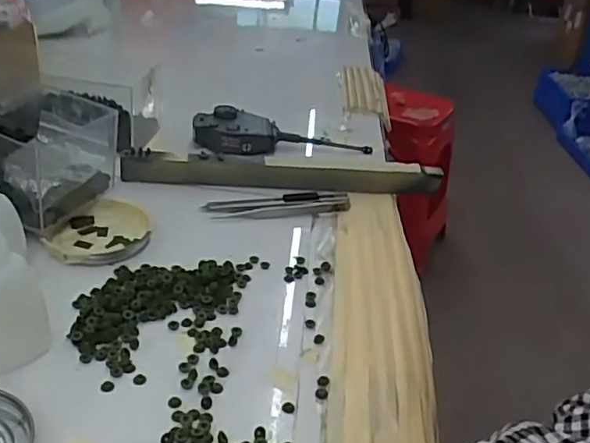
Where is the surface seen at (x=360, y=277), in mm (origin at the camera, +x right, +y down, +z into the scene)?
(48, 41, 431)

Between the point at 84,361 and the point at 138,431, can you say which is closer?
the point at 138,431

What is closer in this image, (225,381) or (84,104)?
(225,381)

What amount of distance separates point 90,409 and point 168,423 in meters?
0.043

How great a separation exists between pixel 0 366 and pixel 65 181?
16.7 centimetres

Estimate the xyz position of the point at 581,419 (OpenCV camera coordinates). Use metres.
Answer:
(0.162, 0.112, 0.336)

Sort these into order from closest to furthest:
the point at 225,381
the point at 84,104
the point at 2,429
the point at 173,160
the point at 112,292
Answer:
1. the point at 2,429
2. the point at 225,381
3. the point at 112,292
4. the point at 84,104
5. the point at 173,160

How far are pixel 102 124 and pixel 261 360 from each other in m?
0.234

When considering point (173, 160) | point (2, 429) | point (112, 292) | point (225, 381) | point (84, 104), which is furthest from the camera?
point (173, 160)

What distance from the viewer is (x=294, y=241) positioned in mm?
485

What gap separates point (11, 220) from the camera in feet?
1.284

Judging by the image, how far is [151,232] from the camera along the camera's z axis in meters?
0.458

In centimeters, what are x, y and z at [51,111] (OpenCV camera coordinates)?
(-19.7, -9.0, 48.1)

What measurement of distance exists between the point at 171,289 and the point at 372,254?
158 mm

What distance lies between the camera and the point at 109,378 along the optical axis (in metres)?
0.337

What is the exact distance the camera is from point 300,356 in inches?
14.59

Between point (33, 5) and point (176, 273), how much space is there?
634 mm

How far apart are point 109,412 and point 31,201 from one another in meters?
0.184

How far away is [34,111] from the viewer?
49.3cm

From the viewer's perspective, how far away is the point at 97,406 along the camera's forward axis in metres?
0.321

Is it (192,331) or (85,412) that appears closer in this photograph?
(85,412)

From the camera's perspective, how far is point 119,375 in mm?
340

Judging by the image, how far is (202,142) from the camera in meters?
0.611
